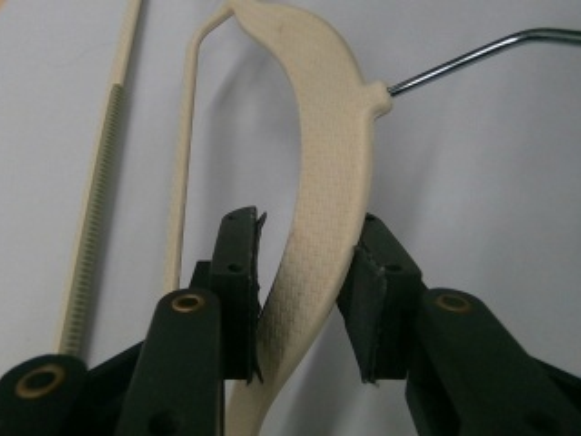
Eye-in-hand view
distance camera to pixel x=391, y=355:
7.5 cm
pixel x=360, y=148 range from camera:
8.3 cm
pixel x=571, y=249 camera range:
12.1 cm
